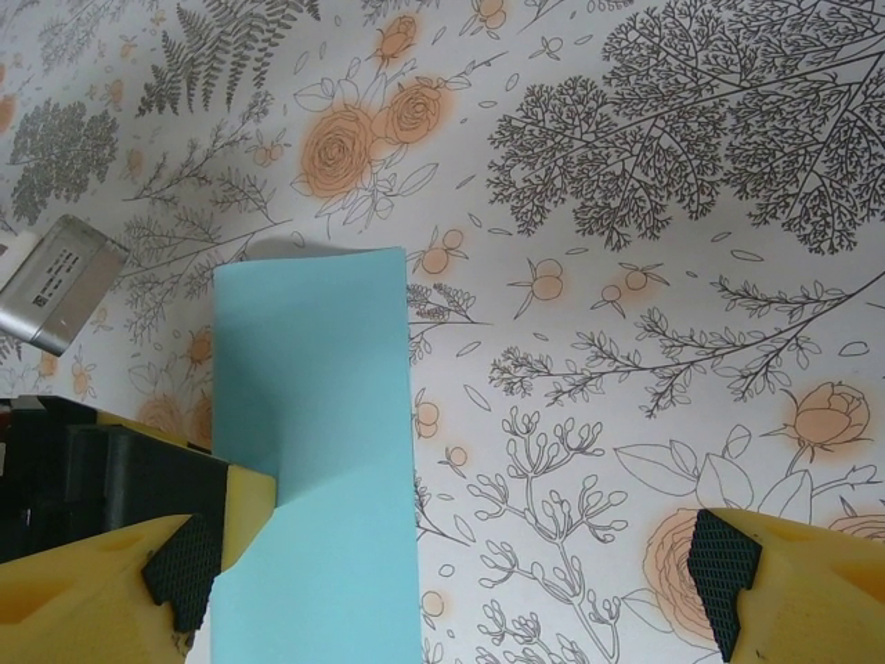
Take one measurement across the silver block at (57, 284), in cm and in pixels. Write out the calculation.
Physical size: about 4.1 cm
Endpoints: (20, 339), (95, 229)
Size in pixels = sqrt((95 - 20)^2 + (339 - 229)^2) = 133 px
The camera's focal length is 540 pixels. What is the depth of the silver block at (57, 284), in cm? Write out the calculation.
Distance from the camera = focal length * physical size / size in pixels = 540 * 4.1 / 133 = 16.6 cm
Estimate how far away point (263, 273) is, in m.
0.253
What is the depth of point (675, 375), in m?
0.171
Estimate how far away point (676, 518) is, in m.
0.166
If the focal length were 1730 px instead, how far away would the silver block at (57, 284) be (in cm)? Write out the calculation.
Distance from the camera = focal length * physical size / size in pixels = 1730 * 4.1 / 133 = 53.3 cm
